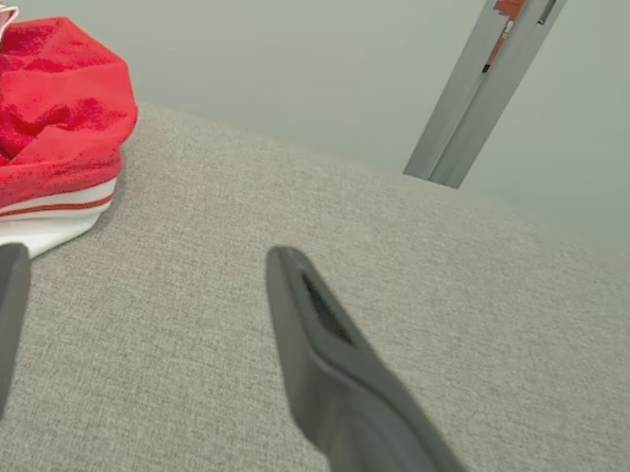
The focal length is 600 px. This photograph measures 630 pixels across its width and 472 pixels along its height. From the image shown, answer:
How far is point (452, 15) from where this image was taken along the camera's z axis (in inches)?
29.37

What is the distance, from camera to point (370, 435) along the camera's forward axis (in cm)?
7.5

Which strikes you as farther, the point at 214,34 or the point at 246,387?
the point at 214,34

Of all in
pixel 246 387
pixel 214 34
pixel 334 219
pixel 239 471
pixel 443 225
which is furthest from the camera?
pixel 214 34

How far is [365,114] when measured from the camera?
801mm

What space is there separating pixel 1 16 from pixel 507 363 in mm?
342

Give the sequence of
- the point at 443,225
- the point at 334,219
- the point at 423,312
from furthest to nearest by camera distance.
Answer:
the point at 443,225 → the point at 334,219 → the point at 423,312

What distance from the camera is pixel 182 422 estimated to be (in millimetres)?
226

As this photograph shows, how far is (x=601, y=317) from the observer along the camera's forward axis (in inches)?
15.82

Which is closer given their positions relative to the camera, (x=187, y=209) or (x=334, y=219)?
(x=187, y=209)

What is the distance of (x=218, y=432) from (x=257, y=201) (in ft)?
0.58

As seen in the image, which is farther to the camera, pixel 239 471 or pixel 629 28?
pixel 629 28

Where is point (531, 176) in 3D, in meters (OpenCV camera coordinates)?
(0.260, -0.075, 0.854)

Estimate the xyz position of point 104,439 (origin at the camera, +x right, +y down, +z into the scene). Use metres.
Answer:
(-0.074, 0.075, 0.207)

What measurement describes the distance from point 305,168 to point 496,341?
181mm

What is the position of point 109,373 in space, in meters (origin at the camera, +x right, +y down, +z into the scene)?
(-0.080, 0.056, 0.229)

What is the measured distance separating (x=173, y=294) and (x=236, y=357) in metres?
0.04

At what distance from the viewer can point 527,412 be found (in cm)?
30.2

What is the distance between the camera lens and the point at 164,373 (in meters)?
0.24

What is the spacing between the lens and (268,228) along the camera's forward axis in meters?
0.36

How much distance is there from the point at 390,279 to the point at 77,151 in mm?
183

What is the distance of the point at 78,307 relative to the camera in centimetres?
24.9

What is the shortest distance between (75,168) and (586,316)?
300 millimetres
